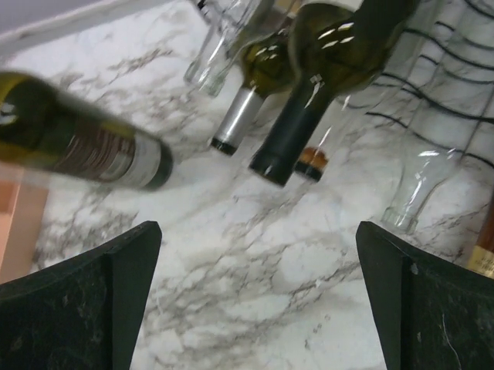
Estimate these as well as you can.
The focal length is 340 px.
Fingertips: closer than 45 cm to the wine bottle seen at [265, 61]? yes
